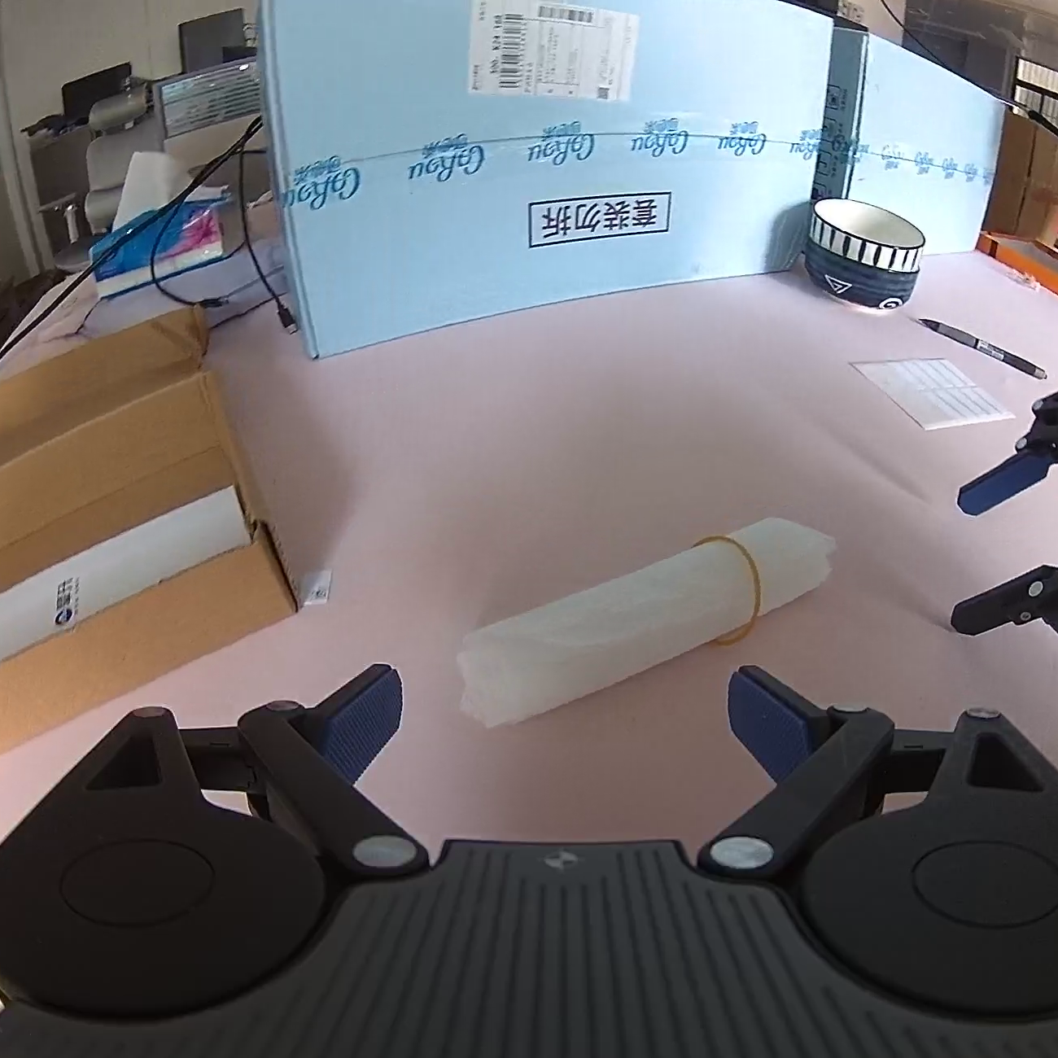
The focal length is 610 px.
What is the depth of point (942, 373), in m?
0.41
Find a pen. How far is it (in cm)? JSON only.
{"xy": [982, 349], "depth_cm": 45.7}
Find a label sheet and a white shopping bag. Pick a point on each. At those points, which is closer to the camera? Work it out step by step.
Label sheet: pixel (933, 392), depth ≈ 38.9 cm
White shopping bag: pixel (640, 618), depth ≈ 21.2 cm
Depths: 21.2 < 38.9
Closer: white shopping bag
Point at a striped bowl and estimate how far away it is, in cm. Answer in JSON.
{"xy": [864, 252], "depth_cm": 44.4}
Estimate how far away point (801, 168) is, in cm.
47.5
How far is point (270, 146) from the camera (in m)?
0.30
